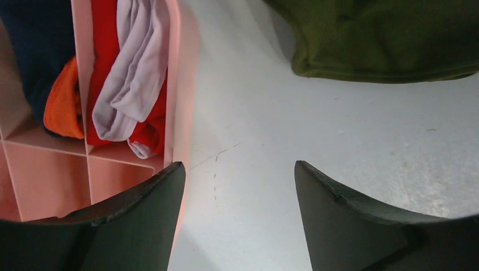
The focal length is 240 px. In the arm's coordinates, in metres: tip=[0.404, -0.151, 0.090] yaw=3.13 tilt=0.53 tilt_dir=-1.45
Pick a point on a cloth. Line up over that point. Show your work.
Cloth: at (62, 116)
Where the gripper would land: (246, 128)
Error right in the image ≈ -0.106 m
Error up in the image ≈ 0.032 m
Image right, in the arm's axes = (cos(yaw), sin(yaw)) = (cos(3.13), sin(3.13)) = (-1.000, 0.012)
Image up, in the arm's axes = (-sin(yaw), cos(yaw)) = (-0.012, -1.000)
Move = error right × image right + error up × image up = -0.106 × (-1.000, 0.012) + 0.032 × (-0.012, -1.000) = (0.106, -0.033) m
Goal = tip + move = (0.404, -0.151) + (0.106, -0.033) = (0.510, -0.184) m
Length of the move = √(0.106² + (-0.033)²) = 0.111 m
Lined up already (within 0.02 m)? 0.111 ≥ 0.02, so no
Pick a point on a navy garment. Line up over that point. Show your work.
Navy garment: at (37, 20)
Where the gripper would land: (246, 128)
Error right in the image ≈ -0.120 m
Error up in the image ≈ 0.086 m
Image right, in the arm's axes = (cos(yaw), sin(yaw)) = (cos(3.13), sin(3.13)) = (-1.000, 0.012)
Image up, in the arm's axes = (-sin(yaw), cos(yaw)) = (-0.012, -1.000)
Move = error right × image right + error up × image up = -0.120 × (-1.000, 0.012) + 0.086 × (-0.012, -1.000) = (0.119, -0.087) m
Goal = tip + move = (0.404, -0.151) + (0.119, -0.087) = (0.523, -0.238) m
Length of the move = √(0.119² + (-0.087)²) = 0.147 m
Lined up already (within 0.02 m)? 0.147 ≥ 0.02, so no
